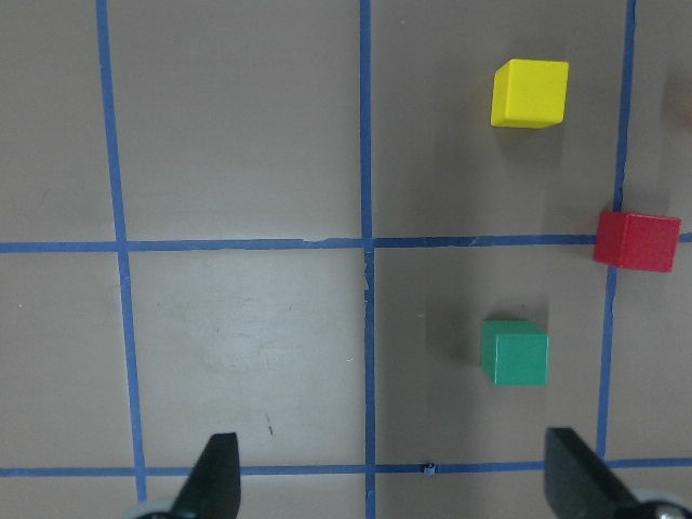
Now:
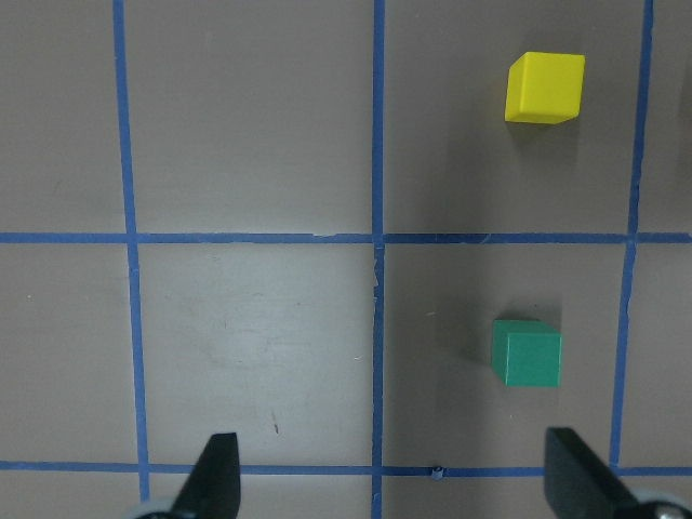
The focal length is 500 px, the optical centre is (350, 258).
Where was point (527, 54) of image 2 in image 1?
[511, 62]
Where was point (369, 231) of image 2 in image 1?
[358, 236]
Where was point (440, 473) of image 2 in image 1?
[432, 469]
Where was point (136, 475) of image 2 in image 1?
[133, 478]
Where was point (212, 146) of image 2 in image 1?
[201, 154]
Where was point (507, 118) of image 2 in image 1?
[493, 123]
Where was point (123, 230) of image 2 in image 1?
[113, 239]
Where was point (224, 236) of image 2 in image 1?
[215, 243]
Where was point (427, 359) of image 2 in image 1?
[418, 360]
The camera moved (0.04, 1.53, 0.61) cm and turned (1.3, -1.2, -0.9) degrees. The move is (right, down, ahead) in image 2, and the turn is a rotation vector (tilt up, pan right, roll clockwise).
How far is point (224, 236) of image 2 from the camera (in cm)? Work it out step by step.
In image 1: (215, 243)
Lens distortion: small
Corrected for the turn = (215, 243) rotated by (-1.3, 1.2, 0.9) degrees = (226, 252)
Shift in y = 252 - 236 = 16 px
Pixels from centre = 252 - 258 = -6 px
Depth = (focal length * move down - pixels from centre * move ahead) / shift = (500 * 1.53 - (-6) * 0.61) / 16 = (765 - (-3.66)) / 16 = 768.66 / 16 = 48.0 cm
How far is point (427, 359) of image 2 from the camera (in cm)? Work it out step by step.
In image 1: (418, 360)
Lens distortion: small
Corrected for the turn = (418, 360) rotated by (-1.3, 1.2, 0.9) degrees = (427, 373)
Shift in y = 373 - 359 = 14 px
Pixels from centre = 373 - 258 = 115 px
Depth = (focal length * move down - pixels from centre * move ahead) / shift = (500 * 1.53 - 115 * 0.61) / 14 = (765 - 70.15) / 14 = 694.85 / 14 = 49.6 cm
